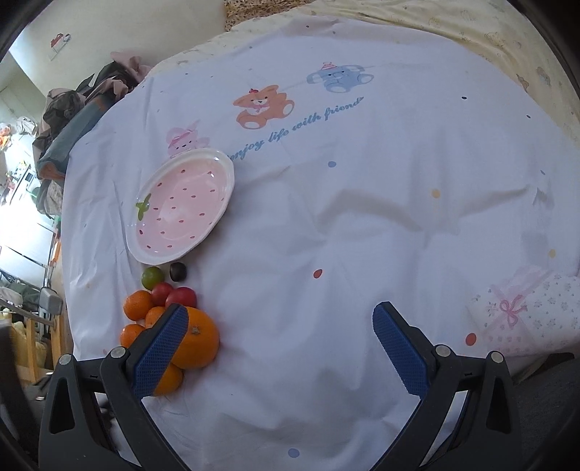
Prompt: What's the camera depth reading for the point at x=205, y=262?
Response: That's 0.252 meters.

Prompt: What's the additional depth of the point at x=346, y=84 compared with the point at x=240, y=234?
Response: I'd say 0.062 meters.

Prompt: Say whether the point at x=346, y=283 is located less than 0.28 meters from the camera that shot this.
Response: Yes

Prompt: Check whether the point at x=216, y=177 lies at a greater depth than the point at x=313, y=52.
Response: No

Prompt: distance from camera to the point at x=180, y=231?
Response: Roughly 0.295 meters.

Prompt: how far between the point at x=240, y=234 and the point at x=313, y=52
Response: That's roughly 0.507 meters.

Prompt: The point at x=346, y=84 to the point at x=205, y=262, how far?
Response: Looks like 0.371 meters.

